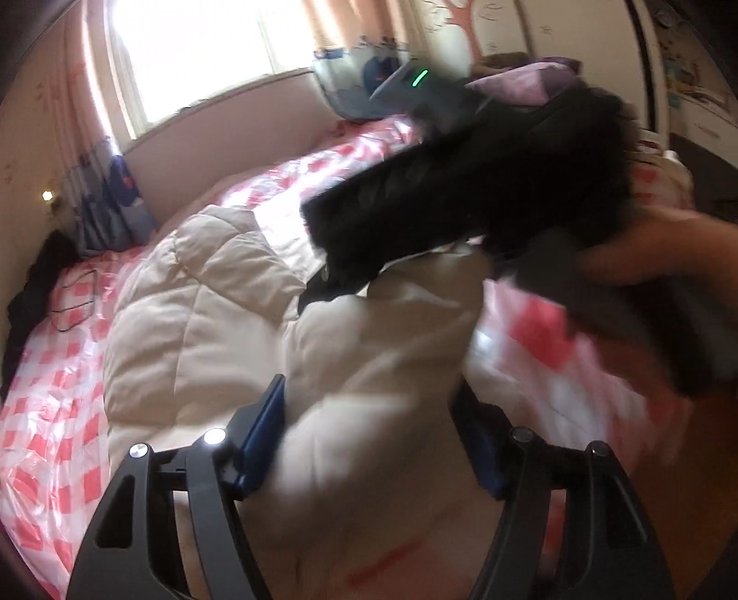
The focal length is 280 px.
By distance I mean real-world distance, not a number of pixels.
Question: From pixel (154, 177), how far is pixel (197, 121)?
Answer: roughly 10.8 inches

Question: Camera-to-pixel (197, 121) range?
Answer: roughly 30.8 inches

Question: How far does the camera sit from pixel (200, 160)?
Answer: roughly 34.0 inches

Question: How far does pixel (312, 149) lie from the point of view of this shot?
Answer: roughly 43.5 inches

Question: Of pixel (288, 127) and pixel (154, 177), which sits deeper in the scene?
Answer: pixel (288, 127)

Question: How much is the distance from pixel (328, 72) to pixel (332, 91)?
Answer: roughly 3.7 inches

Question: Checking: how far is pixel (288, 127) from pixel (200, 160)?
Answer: roughly 15.4 inches

